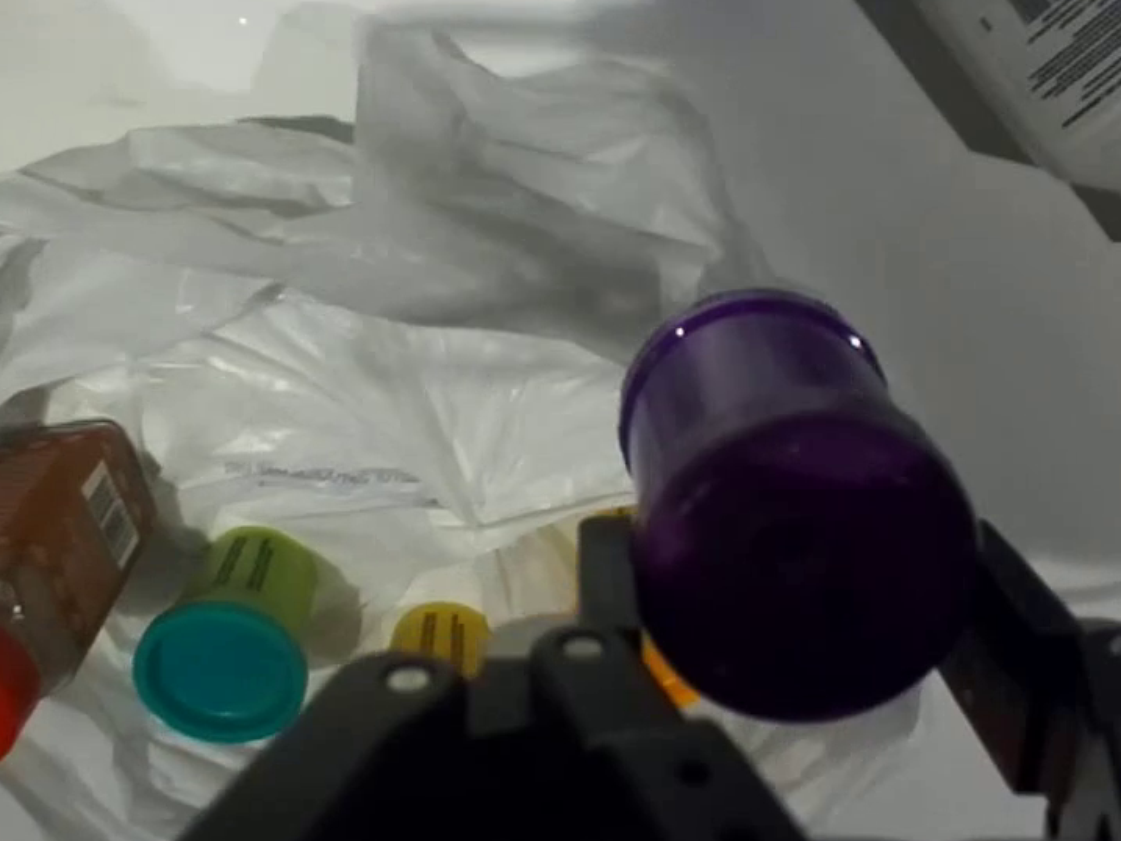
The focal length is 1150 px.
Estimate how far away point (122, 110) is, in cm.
31.4
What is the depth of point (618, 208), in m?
0.273
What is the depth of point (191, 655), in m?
0.340
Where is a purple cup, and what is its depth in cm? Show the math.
Location: (807, 526)
Edge pixels: (635, 523), (959, 485)
Size in the image = √((959 − 635)² + (523 − 485)²) = 326 px
True size ≈ 4.1 cm
Distance = focal length × true size ÷ size in the image = 1150 × 4.1 ÷ 326 = 14.5 cm
